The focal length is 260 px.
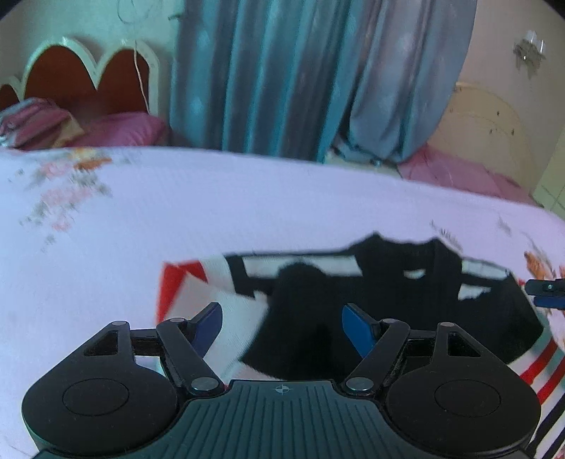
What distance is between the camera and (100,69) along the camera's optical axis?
0.914m

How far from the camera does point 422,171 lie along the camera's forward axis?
128.9cm

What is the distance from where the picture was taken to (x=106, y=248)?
0.207 metres

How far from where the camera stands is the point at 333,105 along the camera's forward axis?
1176 mm

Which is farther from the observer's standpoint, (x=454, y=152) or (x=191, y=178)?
(x=454, y=152)

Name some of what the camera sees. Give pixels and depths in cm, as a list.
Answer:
- floral bedsheet (247, 201): 28.9 cm

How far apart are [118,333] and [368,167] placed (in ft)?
4.582

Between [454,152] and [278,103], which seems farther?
[454,152]

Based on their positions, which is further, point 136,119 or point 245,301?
point 136,119

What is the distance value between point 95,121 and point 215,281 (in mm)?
1483

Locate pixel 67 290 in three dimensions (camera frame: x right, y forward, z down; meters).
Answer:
(-0.181, 0.166, 0.039)

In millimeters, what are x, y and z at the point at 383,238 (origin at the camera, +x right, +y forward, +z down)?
(112, 277, -6)

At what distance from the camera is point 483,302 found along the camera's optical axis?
9.20 inches

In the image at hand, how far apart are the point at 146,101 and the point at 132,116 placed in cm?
10.7

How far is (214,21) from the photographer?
2.813ft

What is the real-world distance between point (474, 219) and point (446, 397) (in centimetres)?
44.3

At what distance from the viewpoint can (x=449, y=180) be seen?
1212 mm

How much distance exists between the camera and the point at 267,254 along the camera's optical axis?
0.233m
